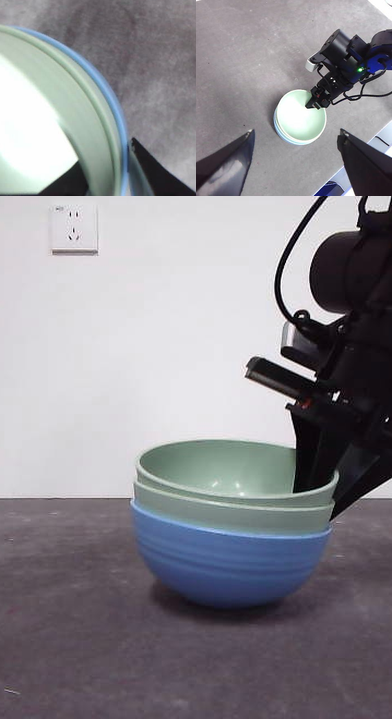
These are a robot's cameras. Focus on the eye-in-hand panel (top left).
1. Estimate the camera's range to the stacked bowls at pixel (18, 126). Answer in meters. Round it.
Approximately 0.16 meters.
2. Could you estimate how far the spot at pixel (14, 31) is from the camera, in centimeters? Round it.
11 centimeters from the camera.
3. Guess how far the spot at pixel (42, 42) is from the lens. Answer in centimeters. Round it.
Looks like 11 centimeters.
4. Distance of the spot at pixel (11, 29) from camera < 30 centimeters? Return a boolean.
true
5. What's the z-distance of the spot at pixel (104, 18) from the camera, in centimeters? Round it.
I'd say 18 centimeters.
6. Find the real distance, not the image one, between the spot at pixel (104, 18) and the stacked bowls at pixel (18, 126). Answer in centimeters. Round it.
Around 9 centimeters, point to point.
